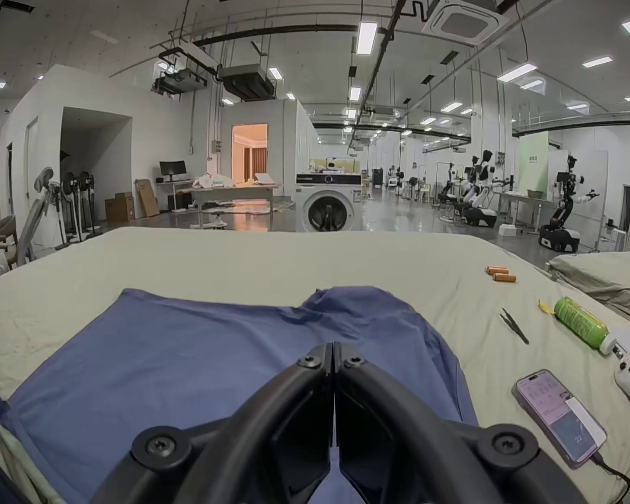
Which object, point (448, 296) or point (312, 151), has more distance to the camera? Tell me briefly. Probably point (312, 151).
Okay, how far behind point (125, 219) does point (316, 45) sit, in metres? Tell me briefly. Approximately 1.50 meters.
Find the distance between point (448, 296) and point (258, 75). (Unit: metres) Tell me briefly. 6.37 meters
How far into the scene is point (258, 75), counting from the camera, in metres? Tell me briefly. Approximately 4.85 meters.
